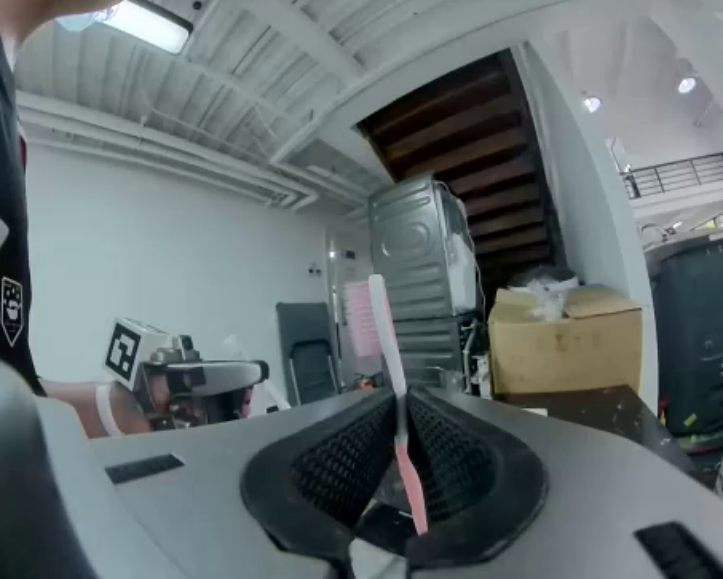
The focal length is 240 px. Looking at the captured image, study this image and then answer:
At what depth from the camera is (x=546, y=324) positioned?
65.0 centimetres

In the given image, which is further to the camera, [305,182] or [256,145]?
[305,182]

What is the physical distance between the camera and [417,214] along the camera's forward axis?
1289 mm

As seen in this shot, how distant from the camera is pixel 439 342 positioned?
121.0 centimetres

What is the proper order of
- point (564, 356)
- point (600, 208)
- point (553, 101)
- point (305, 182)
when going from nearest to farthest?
point (564, 356)
point (600, 208)
point (553, 101)
point (305, 182)

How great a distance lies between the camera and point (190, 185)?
1.956 meters

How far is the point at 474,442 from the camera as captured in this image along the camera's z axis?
0.060 meters

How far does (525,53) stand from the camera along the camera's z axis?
0.898 metres

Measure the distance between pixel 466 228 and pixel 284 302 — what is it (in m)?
1.908

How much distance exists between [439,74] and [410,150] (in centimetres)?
68.2

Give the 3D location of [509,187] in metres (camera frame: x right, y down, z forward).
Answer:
(1.332, -0.929, 1.805)

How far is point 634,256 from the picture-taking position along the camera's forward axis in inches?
22.65

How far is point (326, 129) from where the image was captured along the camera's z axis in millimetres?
1662

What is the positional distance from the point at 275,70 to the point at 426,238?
1560mm

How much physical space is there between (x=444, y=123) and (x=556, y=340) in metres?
1.752

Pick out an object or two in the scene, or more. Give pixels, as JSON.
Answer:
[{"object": "pink toothbrush", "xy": [390, 350]}]

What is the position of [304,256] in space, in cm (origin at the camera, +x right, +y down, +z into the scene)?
(-67.1, -37.9, 280.9)

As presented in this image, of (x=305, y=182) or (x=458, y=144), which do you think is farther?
(x=305, y=182)
